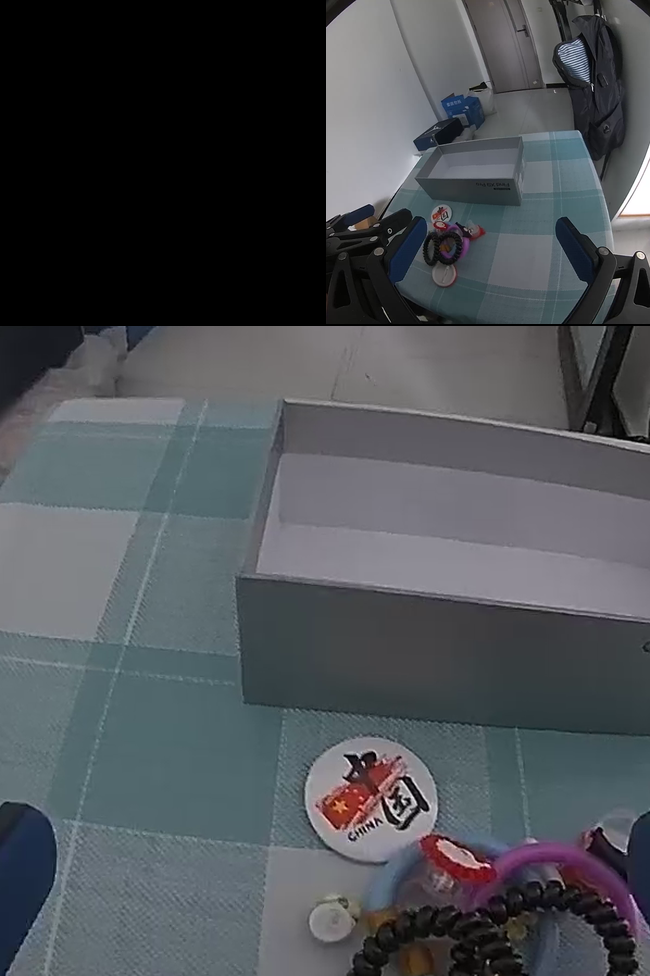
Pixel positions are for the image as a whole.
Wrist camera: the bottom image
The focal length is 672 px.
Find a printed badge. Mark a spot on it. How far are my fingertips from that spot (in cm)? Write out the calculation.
Where the fingertips would meet: pixel (337, 801), depth: about 13.1 cm
Printed badge: pixel (369, 797), depth: about 20.6 cm
Forward = object depth - fingertip depth = 20.6 - 13.1 = 7.5 cm
Right of the fingertips: about 1.0 cm
Down from the fingertips: about 1.9 cm
Total distance = sqrt(forward^2 + right^2 + down^2) = sqrt(7.5^2 + 1.0^2 + 1.9^2) = 7.8 cm
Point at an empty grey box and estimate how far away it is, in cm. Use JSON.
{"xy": [509, 637], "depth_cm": 19.5}
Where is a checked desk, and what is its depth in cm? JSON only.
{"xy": [145, 648], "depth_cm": 24.3}
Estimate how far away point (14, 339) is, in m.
0.848
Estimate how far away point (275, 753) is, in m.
0.220
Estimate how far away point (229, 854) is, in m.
0.196
